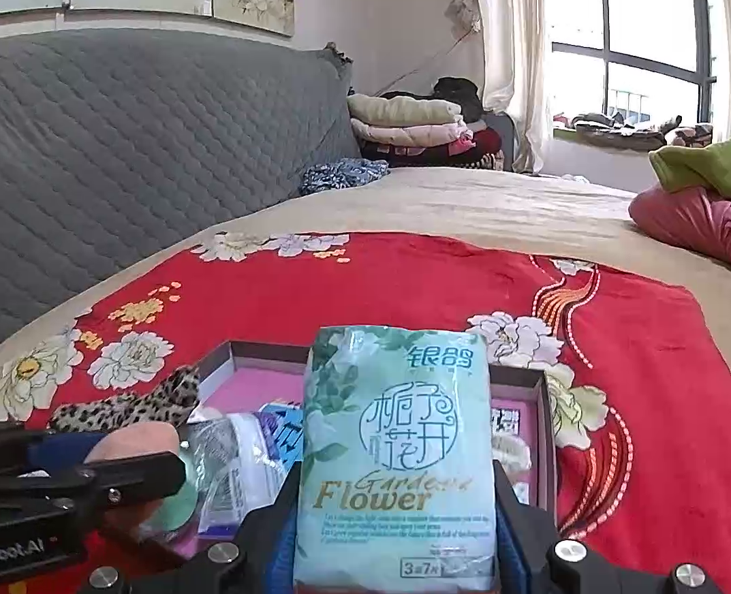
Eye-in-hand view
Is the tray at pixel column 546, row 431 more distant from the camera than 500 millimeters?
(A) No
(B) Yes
(A)
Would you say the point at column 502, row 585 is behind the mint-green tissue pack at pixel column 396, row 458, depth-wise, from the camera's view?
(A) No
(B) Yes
(A)
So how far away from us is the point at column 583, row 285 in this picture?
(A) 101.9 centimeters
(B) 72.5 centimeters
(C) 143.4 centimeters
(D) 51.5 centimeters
(D)
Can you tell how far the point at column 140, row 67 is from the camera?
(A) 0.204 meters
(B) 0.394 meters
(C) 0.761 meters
(C)
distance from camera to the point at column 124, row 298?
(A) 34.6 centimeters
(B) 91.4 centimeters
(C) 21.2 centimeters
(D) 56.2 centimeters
(D)
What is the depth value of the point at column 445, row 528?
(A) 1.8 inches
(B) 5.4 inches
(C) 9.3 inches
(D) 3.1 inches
(D)
